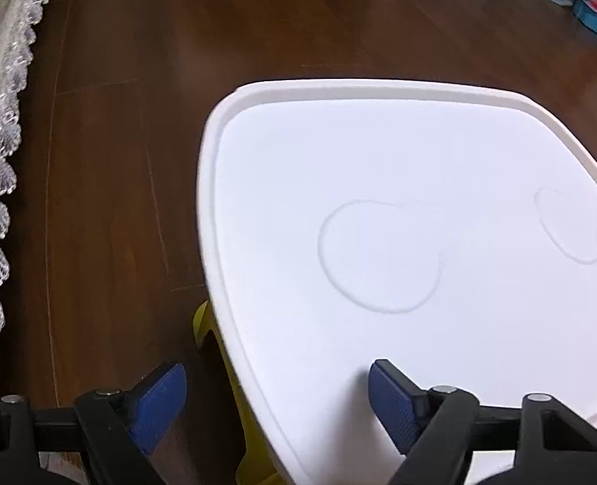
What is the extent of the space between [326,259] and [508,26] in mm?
1277

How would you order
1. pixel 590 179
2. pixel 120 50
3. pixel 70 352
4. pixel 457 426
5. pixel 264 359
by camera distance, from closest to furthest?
pixel 457 426 → pixel 264 359 → pixel 590 179 → pixel 70 352 → pixel 120 50

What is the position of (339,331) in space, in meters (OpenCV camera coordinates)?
(0.016, 0.035, 0.169)

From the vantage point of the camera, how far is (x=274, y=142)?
0.715 feet

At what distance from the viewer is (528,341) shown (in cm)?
18.4

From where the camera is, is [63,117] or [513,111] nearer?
[513,111]

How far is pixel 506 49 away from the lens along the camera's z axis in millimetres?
978

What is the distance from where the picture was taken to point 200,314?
429 mm

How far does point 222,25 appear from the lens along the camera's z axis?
0.766 meters

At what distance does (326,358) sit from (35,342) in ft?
1.193

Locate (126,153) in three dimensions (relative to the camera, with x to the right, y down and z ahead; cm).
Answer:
(-22.6, -12.0, 54.5)

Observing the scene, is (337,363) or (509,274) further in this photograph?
(509,274)

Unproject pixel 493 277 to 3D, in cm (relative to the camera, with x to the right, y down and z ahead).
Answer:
(9.4, 1.6, 19.8)

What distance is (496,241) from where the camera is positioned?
211 millimetres

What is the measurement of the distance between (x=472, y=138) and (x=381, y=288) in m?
0.130

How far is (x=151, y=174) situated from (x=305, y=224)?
39.6 centimetres

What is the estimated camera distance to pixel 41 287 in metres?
0.421

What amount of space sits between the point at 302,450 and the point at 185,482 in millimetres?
271

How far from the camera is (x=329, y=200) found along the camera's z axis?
20.3 centimetres

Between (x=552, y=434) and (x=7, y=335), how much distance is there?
47.6 cm

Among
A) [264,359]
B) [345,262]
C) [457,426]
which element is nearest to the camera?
[457,426]

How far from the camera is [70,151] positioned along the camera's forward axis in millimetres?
533

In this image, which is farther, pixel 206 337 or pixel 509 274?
pixel 206 337
